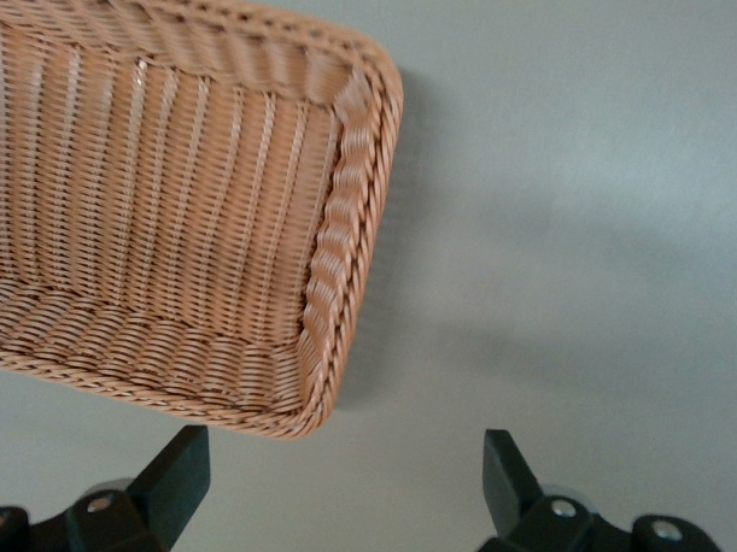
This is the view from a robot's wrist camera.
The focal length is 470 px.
For this image, determine the depth of the brown basket seen at (x=169, y=224). Use centimeters. Roughly is fine. Spell it out.
Thirty-three centimetres.

Guess how far the spot at (x=200, y=393) is from the lens. Use centimeters. Roughly is fine. Spell it out.
Thirty-one centimetres.

which one closer to camera, the spot at (x=438, y=469) or the spot at (x=555, y=62)?
The spot at (x=555, y=62).

Estimate the distance from the camera to the spot at (x=422, y=310). Use centimeters. Roughly is fine. Spell it out.
Thirty-four centimetres.

Tell me the distance between the camera and the spot at (x=520, y=90). Use centimeters. Roughly is fine. Spell it out.
Thirty centimetres.

